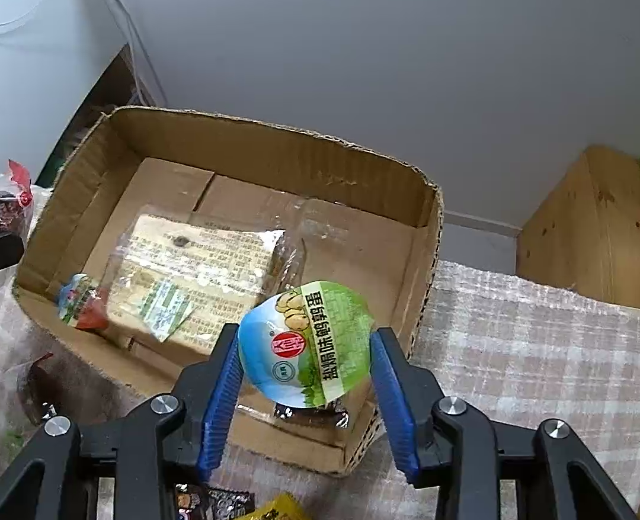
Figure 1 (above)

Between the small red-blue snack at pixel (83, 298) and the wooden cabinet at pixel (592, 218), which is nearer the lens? small red-blue snack
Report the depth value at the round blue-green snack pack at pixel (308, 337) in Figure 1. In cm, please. 11.2
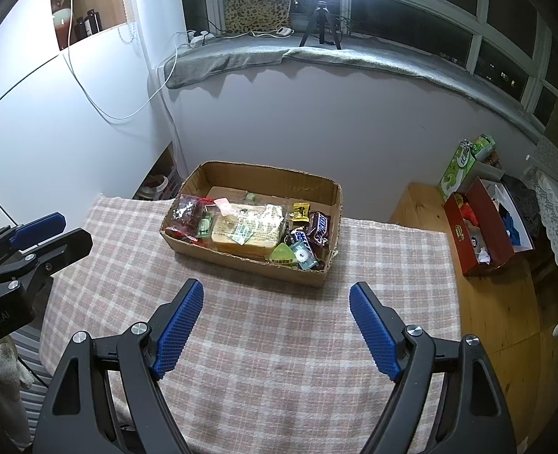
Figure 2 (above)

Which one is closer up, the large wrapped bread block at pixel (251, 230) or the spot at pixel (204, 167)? large wrapped bread block at pixel (251, 230)
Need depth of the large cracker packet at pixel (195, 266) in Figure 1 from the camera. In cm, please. 21.2
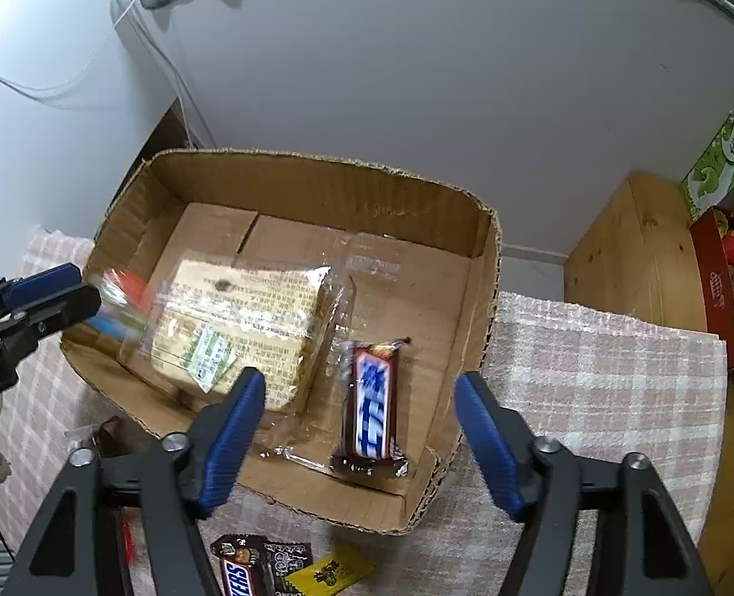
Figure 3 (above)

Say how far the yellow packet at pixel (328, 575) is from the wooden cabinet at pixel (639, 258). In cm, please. 66.1
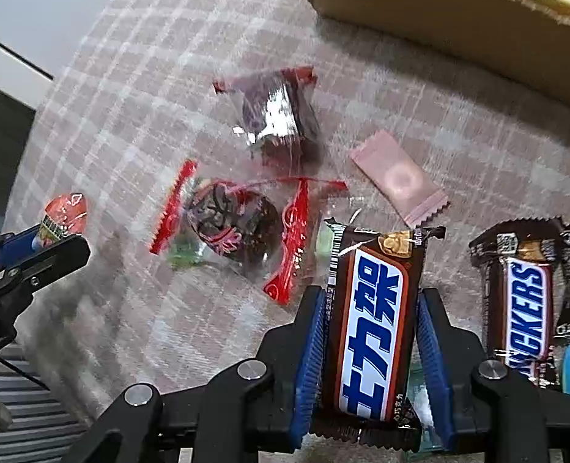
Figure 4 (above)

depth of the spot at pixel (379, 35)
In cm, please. 18.5
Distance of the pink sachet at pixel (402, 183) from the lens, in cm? 16.2
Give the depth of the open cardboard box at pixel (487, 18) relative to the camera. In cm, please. 11.5
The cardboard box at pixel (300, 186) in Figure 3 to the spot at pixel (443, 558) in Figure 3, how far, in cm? 25.1
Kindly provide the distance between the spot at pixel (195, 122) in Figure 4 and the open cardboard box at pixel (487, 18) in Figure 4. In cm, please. 17.8
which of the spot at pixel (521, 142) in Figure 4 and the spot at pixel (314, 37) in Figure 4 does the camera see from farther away spot at pixel (314, 37) in Figure 4
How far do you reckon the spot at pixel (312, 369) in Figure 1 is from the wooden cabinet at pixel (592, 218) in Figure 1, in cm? 66.7
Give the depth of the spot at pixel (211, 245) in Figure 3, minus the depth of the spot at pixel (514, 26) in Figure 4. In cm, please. 13.7
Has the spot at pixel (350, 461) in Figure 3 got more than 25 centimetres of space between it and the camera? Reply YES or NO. NO
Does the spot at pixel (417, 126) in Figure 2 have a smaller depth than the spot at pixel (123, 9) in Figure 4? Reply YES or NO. NO
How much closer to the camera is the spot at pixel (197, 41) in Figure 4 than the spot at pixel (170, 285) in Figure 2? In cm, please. 7.9
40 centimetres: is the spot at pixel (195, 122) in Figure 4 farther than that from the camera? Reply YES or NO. NO
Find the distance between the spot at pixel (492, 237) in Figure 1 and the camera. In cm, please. 95.4
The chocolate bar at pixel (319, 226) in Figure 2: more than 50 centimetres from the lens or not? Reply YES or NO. NO
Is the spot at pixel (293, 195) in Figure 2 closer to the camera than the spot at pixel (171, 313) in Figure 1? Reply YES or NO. NO
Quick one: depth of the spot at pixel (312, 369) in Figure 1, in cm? 11.1
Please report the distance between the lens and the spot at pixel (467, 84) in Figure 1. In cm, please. 54.7
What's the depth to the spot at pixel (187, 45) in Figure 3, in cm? 44.3
